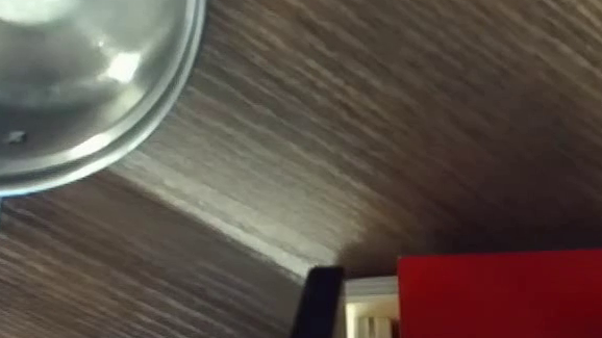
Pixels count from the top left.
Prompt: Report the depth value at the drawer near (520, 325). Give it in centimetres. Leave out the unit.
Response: 15.7

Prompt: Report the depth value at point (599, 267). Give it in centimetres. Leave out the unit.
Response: 17.1

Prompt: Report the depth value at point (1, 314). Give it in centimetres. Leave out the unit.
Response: 23.1

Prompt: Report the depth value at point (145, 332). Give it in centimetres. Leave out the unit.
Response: 22.9

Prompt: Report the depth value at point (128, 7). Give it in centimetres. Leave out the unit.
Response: 17.6

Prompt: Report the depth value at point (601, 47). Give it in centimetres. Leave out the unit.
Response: 17.1

